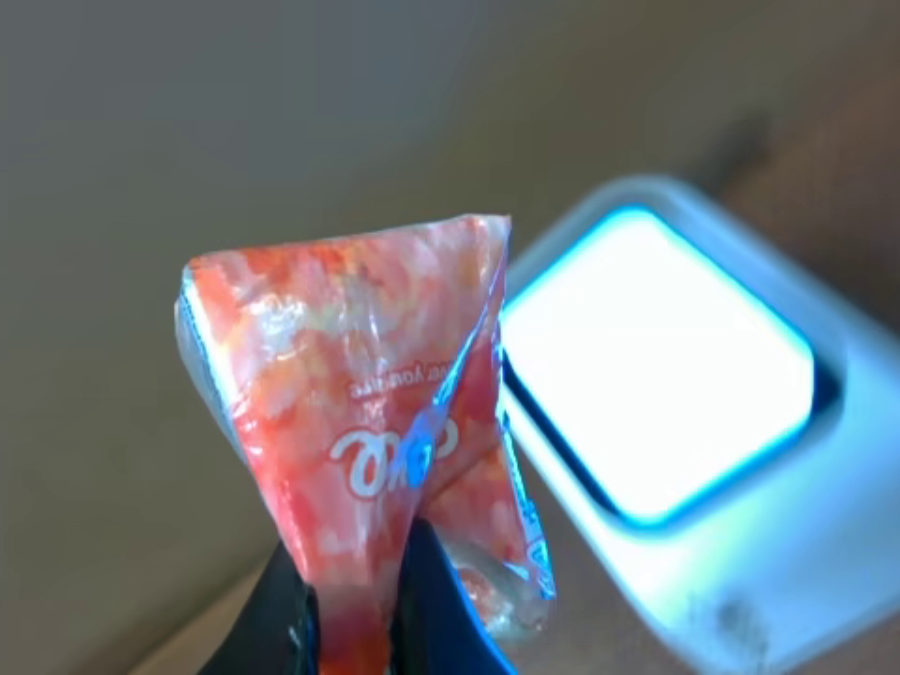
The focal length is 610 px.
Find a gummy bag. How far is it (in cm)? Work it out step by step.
Position in the image: (340, 329)
Endpoints: (336, 238), (391, 609)
Apparent size = sqrt((391 - 336)**2 + (609 - 238)**2) = 375 px
Real size ~ 5.1 cm
Depth = focal length * real size / apparent size = 610 * 5.1 / 375 = 8.3 cm
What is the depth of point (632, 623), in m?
0.230
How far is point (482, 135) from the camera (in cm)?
26.1
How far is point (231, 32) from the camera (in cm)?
21.5
